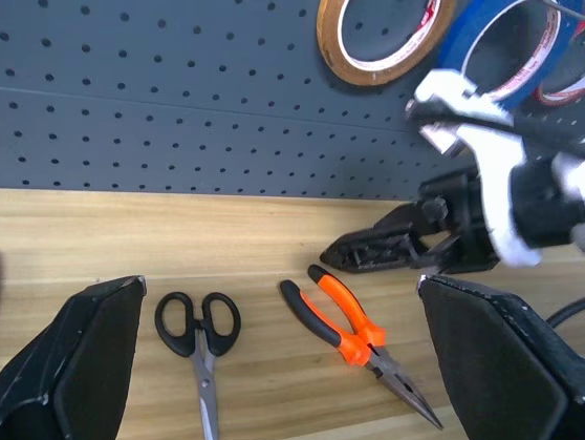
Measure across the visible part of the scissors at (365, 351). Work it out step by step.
True size ≈ 3.9 cm
Edges: (352, 365), (384, 333)
Size in pixels = √((384 - 352)² + (365 - 333)²) = 45 px
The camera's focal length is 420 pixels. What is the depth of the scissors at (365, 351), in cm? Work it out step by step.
Depth = focal length · true size / size in pixels = 420 · 3.9 / 45 = 36.4 cm
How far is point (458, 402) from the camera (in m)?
0.088
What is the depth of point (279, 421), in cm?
31.0
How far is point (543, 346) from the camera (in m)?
0.068
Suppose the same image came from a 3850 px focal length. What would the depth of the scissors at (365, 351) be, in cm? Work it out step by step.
Depth = focal length · true size / size in pixels = 3850 · 3.9 / 45 = 333.7 cm
